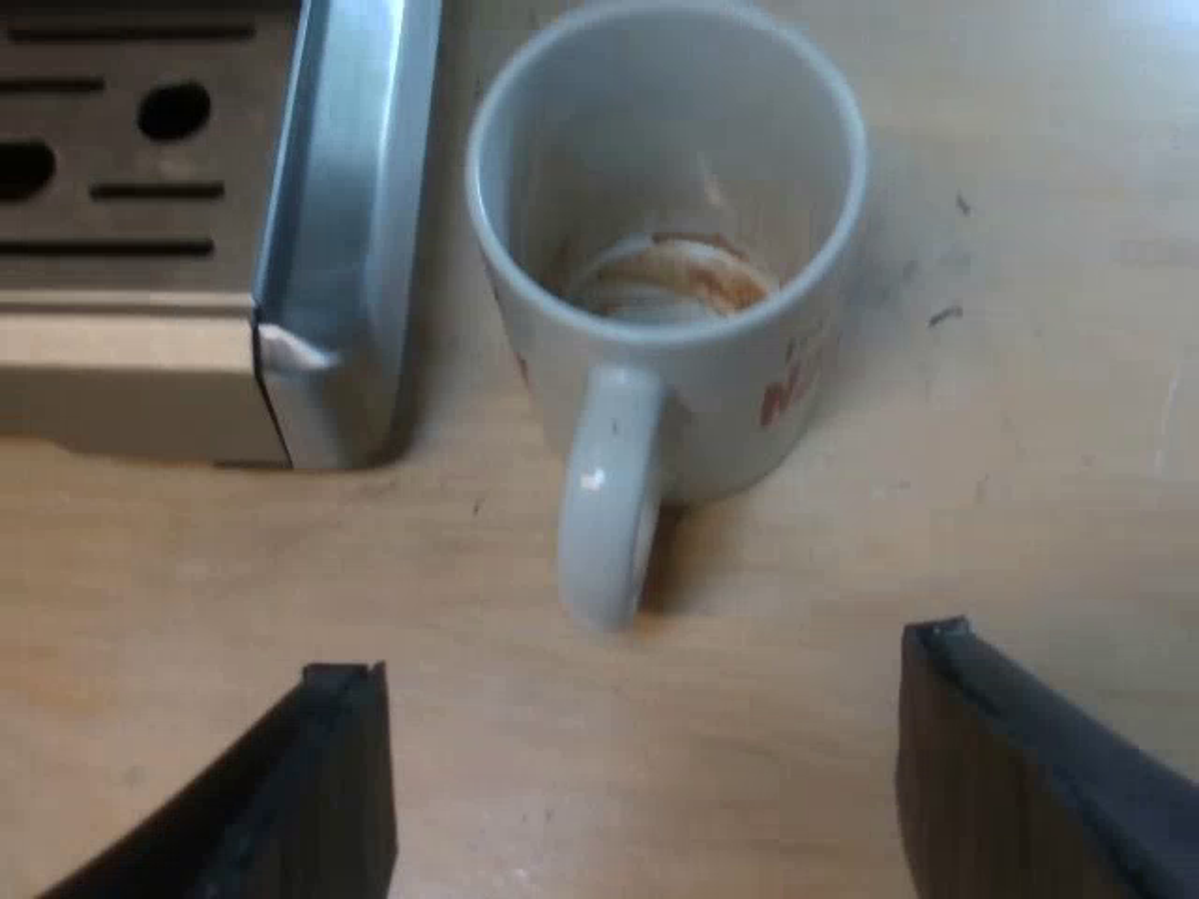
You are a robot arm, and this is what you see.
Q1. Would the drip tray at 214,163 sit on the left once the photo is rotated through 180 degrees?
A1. No

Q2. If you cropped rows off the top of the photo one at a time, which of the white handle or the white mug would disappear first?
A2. The white mug

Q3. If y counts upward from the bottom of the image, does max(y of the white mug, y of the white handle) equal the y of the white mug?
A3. Yes

